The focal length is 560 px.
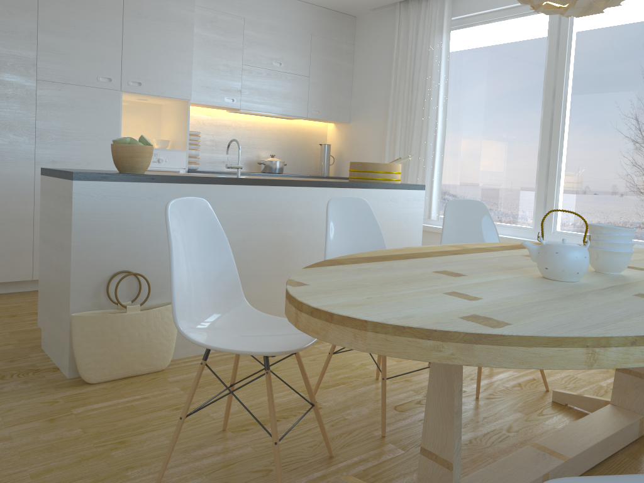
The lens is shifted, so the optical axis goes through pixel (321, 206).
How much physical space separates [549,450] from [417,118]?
376 cm

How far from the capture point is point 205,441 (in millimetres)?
2044

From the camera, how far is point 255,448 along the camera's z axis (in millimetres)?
2013

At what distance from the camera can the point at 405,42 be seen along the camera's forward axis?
545cm

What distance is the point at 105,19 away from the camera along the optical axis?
424cm

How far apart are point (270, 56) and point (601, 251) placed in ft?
13.8

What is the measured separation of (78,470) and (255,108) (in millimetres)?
3994

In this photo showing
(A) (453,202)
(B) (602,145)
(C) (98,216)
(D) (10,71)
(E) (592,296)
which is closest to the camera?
(E) (592,296)

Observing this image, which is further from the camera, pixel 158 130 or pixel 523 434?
pixel 158 130

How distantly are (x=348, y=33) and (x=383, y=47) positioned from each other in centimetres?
50

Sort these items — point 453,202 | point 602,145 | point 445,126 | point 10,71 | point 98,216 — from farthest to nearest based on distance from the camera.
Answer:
1. point 445,126
2. point 602,145
3. point 10,71
4. point 453,202
5. point 98,216

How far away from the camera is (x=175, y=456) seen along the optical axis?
6.34 feet

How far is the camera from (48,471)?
1799 mm

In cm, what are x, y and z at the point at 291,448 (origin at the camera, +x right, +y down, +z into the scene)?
(-11, 88, 203)

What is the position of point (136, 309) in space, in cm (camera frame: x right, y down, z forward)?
(-86, 48, 258)

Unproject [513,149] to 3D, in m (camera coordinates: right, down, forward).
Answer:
(1.62, -0.48, 4.71)

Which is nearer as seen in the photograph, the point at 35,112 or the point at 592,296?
the point at 592,296

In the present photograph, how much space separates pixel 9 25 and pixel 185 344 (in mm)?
2620

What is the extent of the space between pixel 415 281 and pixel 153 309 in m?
1.56

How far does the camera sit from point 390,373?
2846mm

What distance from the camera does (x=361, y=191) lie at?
362 centimetres

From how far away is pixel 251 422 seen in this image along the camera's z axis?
2218 millimetres

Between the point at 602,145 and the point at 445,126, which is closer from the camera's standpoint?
the point at 602,145
